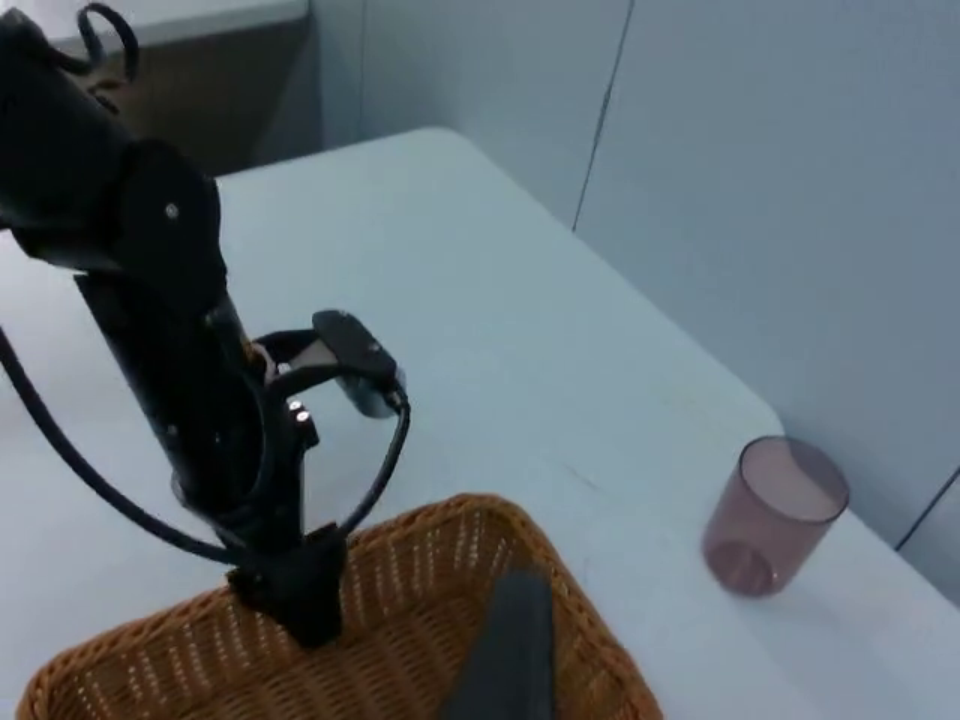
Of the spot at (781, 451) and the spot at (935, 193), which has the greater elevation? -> The spot at (935, 193)
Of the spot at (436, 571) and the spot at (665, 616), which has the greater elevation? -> The spot at (436, 571)
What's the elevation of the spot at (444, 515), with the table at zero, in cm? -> 6.6cm
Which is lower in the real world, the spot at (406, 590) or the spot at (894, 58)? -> The spot at (406, 590)
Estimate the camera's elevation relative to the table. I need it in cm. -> 51.9cm
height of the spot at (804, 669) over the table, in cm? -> 0.0cm
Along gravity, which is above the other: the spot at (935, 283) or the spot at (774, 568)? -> The spot at (935, 283)
